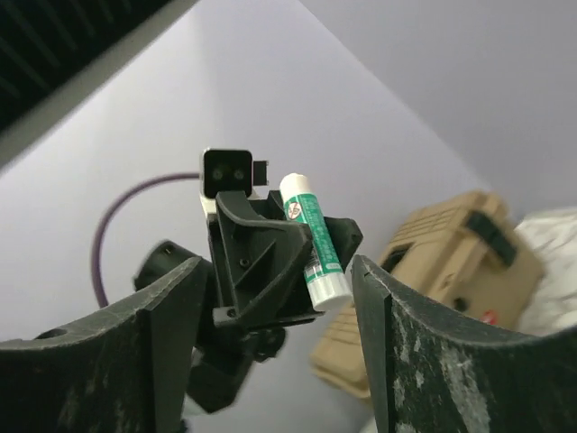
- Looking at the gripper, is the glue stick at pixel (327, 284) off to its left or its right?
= right
